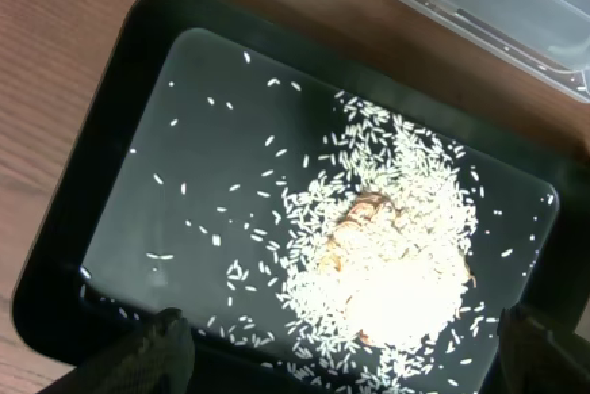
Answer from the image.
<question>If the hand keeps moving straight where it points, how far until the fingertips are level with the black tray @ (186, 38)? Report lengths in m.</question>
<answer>About 0.176 meters along the axis.</answer>
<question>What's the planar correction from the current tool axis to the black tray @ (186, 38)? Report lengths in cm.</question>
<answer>Move the gripper 8.4 centimeters to the left and 3.4 centimeters up.</answer>
